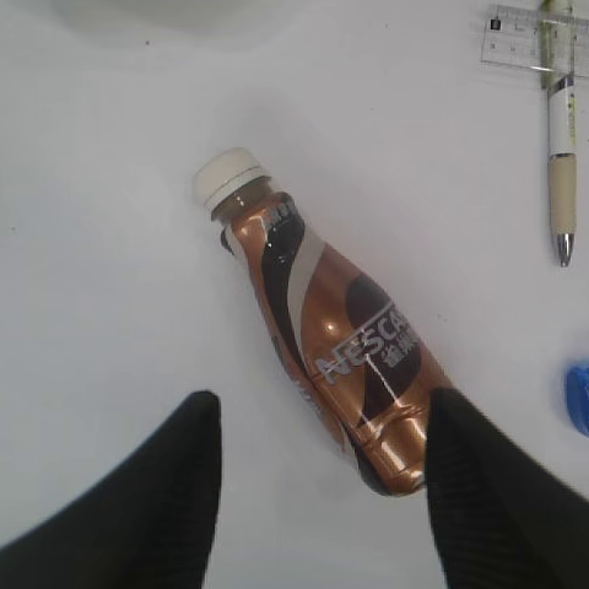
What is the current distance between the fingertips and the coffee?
12.7 centimetres

